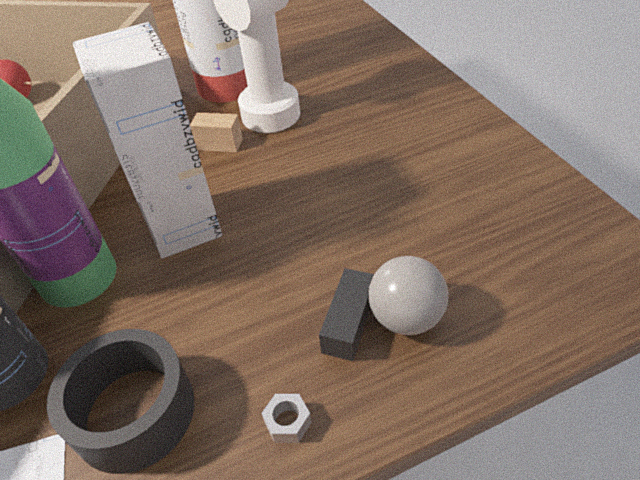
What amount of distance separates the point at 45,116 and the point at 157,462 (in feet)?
1.144

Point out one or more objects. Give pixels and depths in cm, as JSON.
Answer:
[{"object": "nut", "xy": [286, 405], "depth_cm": 43.1}, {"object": "box", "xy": [150, 134], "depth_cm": 46.4}]

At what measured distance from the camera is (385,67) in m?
0.786

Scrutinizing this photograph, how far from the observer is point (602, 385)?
4.242 feet

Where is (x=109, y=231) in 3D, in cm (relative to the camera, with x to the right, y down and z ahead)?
(-22.9, -0.9, 59.5)

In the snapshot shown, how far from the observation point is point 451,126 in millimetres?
679

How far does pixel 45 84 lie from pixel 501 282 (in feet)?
2.330

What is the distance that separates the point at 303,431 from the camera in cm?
42.0

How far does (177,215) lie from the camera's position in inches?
20.99

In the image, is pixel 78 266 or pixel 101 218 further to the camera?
pixel 101 218

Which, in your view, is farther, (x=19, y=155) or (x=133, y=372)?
(x=133, y=372)

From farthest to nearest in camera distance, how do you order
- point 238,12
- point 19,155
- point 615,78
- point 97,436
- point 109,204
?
point 615,78 → point 109,204 → point 238,12 → point 19,155 → point 97,436

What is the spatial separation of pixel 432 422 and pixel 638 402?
1.082 metres

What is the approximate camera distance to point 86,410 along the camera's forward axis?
0.444 metres

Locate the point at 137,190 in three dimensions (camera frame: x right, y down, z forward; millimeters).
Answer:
(-165, -45, 495)

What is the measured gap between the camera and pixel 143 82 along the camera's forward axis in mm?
432

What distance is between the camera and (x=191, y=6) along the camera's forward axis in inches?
25.94

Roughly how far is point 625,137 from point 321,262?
5.825ft
